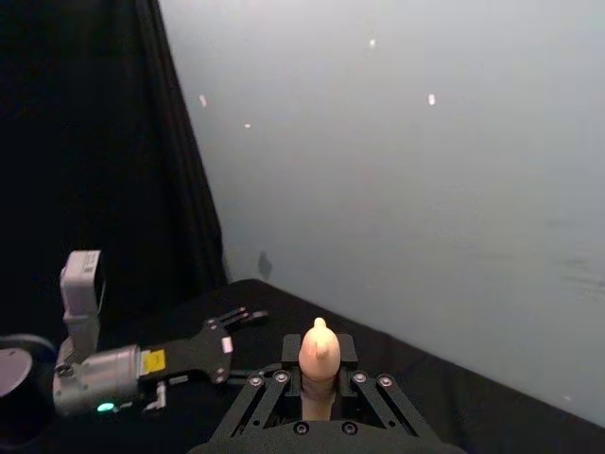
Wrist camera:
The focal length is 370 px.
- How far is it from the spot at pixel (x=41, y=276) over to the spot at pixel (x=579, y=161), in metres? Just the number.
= 1.003
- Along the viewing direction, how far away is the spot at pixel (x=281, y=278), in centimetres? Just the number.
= 85.3
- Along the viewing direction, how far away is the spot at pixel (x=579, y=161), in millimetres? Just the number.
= 345
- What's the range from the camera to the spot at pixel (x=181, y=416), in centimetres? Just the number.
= 50.2
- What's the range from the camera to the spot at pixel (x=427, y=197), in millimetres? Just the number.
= 486
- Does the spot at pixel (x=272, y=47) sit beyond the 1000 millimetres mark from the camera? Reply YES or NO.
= NO.
